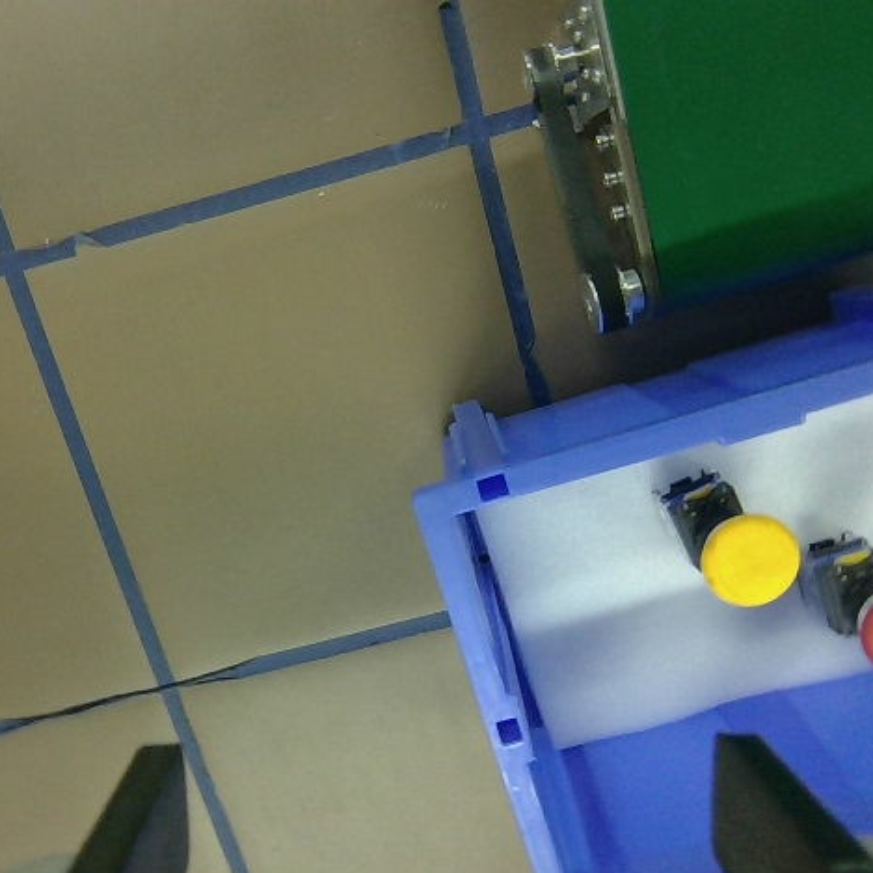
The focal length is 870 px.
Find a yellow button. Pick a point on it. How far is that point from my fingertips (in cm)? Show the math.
Where the fingertips would meet: at (443, 758), depth ≈ 16.0 cm
Yellow button: at (751, 559), depth ≈ 34.0 cm
Forward = object depth − fingertip depth = 34.0 − 16.0 = 18.0 cm
Right of the fingertips ≈ 13.4 cm
Down from the fingertips ≈ -1.3 cm
Straight-line distance = √(forward² + right² + down²) = √(18.0² + 13.4² + (-1.3)²) = 22.5 cm
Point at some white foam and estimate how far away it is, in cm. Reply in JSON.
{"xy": [630, 646], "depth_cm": 43.9}
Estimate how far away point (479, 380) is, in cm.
43.6
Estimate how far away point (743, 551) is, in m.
0.340
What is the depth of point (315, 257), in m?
0.426
